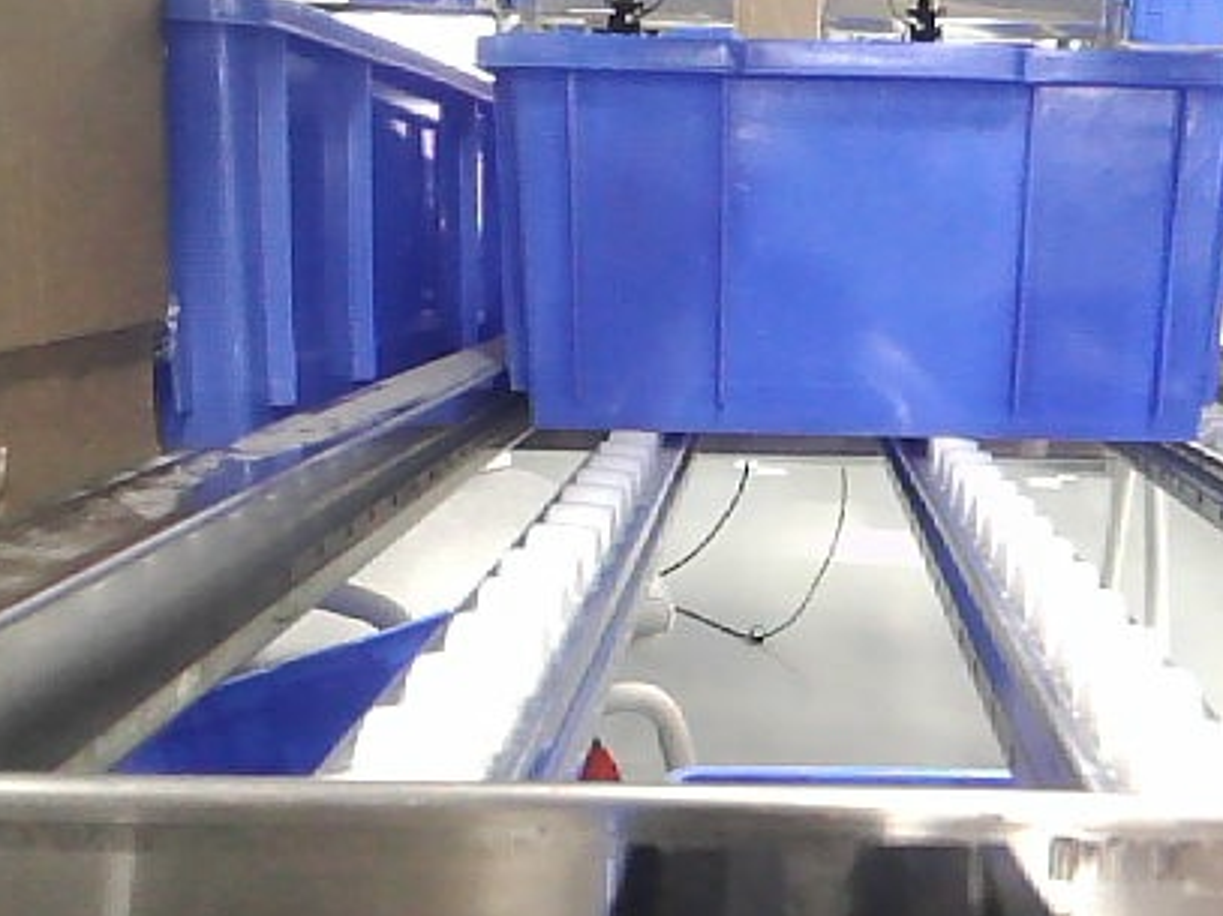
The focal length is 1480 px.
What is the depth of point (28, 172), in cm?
44.6
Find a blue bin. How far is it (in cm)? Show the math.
Pixel: (815, 238)
Opposite edges: (870, 433), (880, 46)
Span in pixels = sqrt((880 - 870)**2 + (433 - 46)**2) = 387 px
Actual span ~ 17.3 cm
Distance = focal length * actual span / span in pixels = 1480 * 17.3 / 387 = 66.2 cm
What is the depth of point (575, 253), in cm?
67.8
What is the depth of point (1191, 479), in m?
0.683
